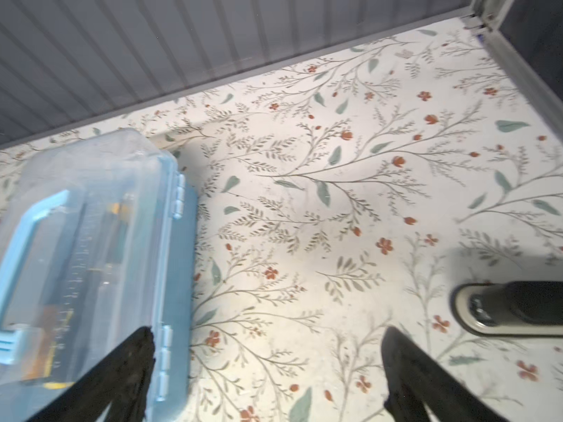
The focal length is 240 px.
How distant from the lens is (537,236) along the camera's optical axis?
244 millimetres

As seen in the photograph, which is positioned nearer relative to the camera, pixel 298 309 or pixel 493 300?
pixel 493 300

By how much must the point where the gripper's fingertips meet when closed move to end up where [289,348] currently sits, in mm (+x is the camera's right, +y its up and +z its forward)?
(14, -80, 145)

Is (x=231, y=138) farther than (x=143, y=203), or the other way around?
(x=231, y=138)

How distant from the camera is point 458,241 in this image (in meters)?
0.25

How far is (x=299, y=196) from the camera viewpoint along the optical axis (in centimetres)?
30.7

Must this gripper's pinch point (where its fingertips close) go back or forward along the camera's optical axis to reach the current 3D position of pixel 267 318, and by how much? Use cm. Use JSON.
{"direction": "forward", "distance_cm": 16.0}

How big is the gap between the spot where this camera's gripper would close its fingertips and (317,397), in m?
0.17

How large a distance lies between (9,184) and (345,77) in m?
0.65

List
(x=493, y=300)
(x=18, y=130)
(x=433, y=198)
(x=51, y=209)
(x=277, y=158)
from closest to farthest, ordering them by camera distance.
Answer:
(x=493, y=300)
(x=51, y=209)
(x=433, y=198)
(x=277, y=158)
(x=18, y=130)

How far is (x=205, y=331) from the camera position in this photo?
0.852 ft

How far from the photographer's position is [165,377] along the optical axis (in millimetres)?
189

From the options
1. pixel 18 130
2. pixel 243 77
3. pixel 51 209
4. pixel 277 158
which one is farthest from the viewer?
pixel 18 130

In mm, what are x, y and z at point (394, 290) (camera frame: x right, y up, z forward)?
(112, -75, 246)

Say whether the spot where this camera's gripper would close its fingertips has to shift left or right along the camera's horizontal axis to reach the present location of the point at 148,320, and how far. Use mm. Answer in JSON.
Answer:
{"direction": "left", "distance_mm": 107}

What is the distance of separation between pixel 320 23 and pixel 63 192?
443mm

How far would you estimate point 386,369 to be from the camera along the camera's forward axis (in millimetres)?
96

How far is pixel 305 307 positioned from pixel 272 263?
57 millimetres

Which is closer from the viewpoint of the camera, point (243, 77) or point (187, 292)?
point (187, 292)

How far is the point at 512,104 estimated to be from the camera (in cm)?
30.5

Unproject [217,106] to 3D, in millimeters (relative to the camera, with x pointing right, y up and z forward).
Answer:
(-114, 172, 405)

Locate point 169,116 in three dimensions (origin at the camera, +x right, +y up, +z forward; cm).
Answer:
(-20.6, 16.2, 41.9)

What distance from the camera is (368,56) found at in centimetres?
38.5

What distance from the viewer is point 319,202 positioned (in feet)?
0.98

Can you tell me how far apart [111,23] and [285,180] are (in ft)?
1.22

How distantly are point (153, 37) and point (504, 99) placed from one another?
1.712 feet

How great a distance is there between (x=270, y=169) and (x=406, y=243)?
0.19m
